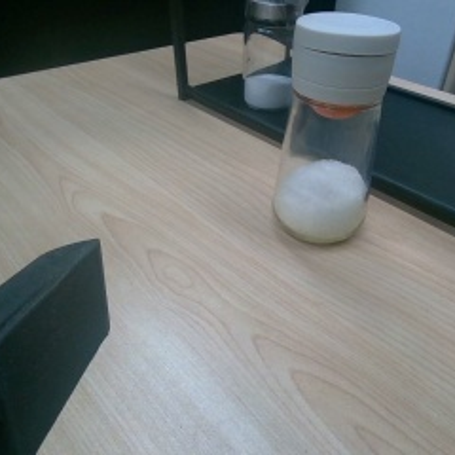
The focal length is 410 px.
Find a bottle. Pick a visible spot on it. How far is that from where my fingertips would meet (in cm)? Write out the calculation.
Where the fingertips would meet: at (290, 252), depth ≈ 11.2 cm
Bottle: at (345, 42), depth ≈ 21.2 cm
Forward = object depth - fingertip depth = 21.2 - 11.2 = 10.0 cm
Right of the fingertips ≈ 3.7 cm
Down from the fingertips ≈ -10.2 cm
Distance = √(forward² + right² + down²) = √(10.0² + 3.7² + (-10.2)²) = 14.8 cm
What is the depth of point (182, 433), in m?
0.19
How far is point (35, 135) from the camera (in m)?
0.41
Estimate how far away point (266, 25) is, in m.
0.41
